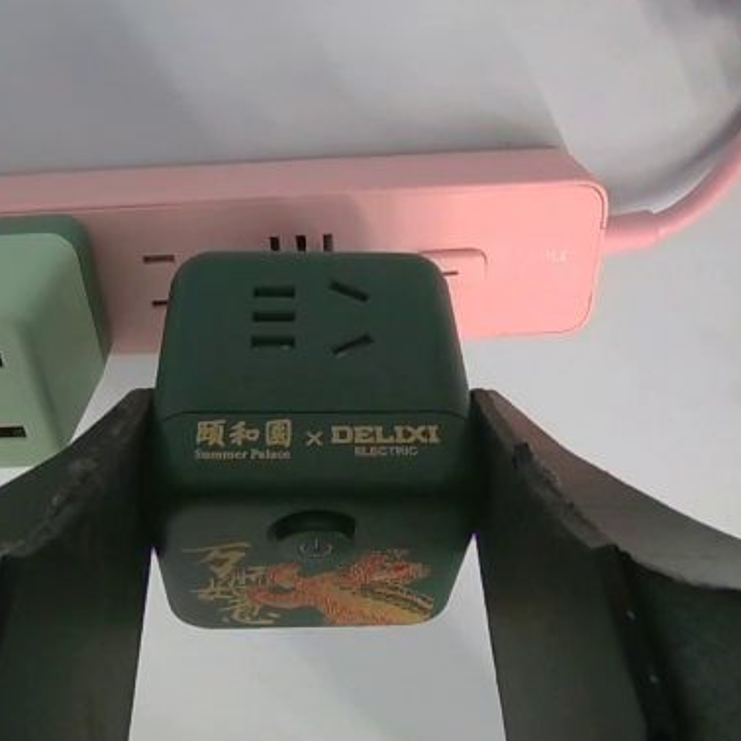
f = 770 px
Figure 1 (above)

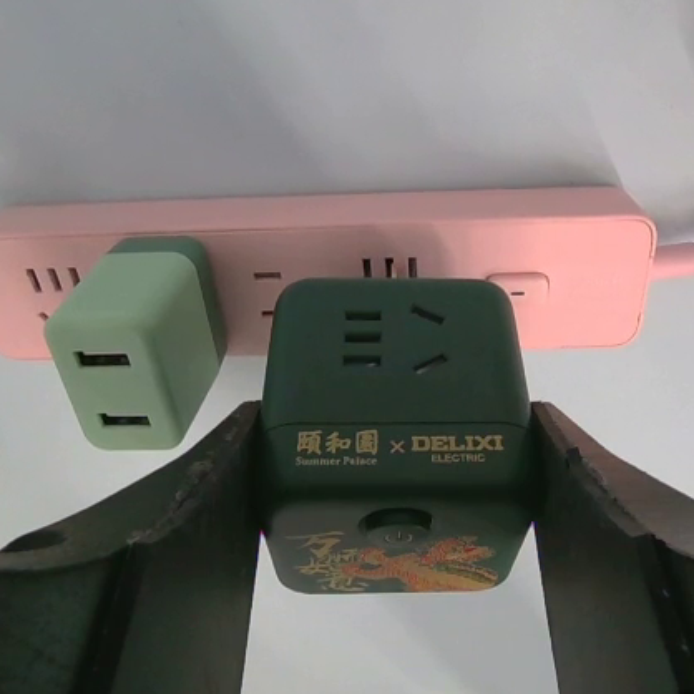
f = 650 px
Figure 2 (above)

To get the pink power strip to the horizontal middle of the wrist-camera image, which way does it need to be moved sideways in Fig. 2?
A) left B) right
A)
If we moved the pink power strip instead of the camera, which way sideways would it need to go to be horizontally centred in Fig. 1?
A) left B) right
A)
